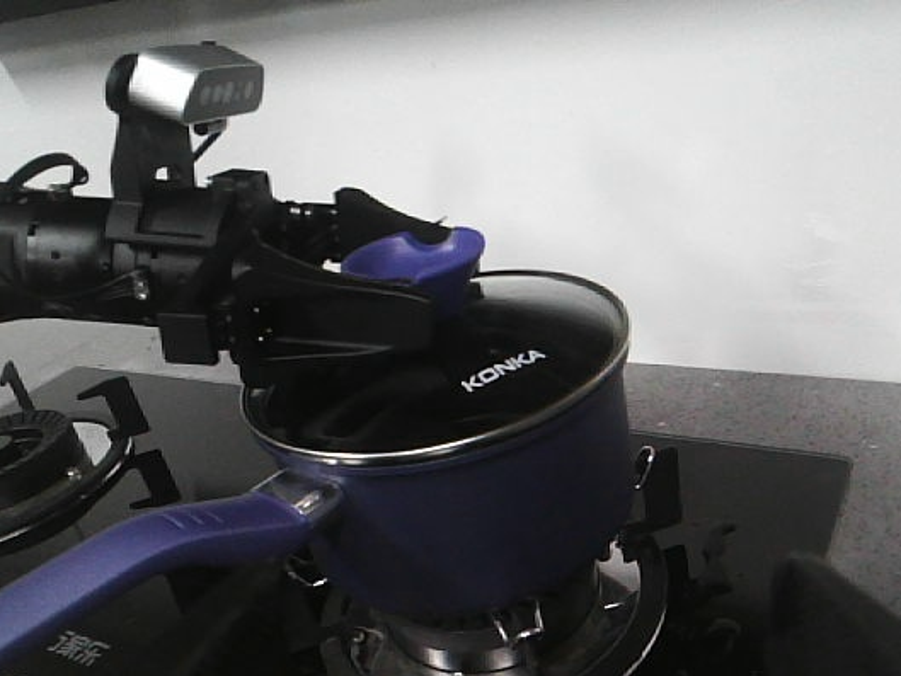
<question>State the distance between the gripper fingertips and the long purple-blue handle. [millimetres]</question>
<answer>184 millimetres, roughly.</answer>
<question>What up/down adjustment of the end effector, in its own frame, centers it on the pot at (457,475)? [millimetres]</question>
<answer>It's 56 millimetres down.</answer>
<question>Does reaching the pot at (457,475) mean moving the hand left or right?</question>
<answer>From what I can see, left.</answer>
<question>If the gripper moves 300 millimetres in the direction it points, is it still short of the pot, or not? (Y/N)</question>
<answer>N</answer>
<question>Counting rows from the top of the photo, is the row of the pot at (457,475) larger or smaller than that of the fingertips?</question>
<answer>The row number is smaller for the pot at (457,475).</answer>
